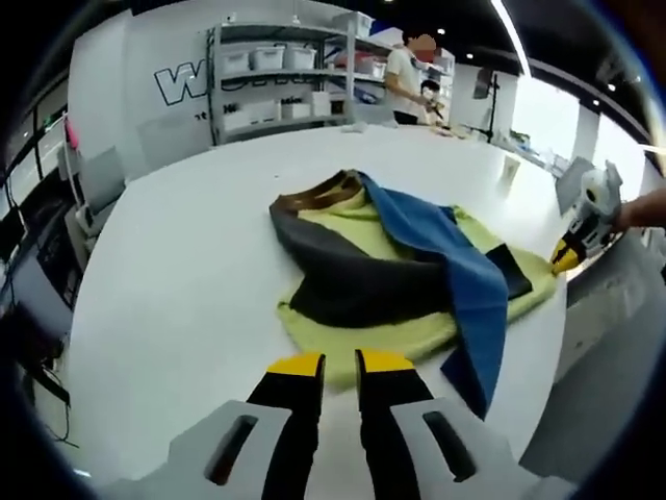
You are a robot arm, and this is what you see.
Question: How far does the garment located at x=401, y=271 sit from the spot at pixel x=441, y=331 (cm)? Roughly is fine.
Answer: I get 6 cm.

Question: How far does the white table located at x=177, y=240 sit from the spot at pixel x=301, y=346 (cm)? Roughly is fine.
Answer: I get 28 cm.

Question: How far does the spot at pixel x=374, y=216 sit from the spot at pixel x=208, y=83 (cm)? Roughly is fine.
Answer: I get 272 cm.

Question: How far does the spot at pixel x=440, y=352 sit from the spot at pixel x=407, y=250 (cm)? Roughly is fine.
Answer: I get 14 cm.

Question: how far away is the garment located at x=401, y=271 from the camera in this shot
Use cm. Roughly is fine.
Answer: The depth is 18 cm.

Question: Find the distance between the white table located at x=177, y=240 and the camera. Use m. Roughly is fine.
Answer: Estimated at 0.29 m.

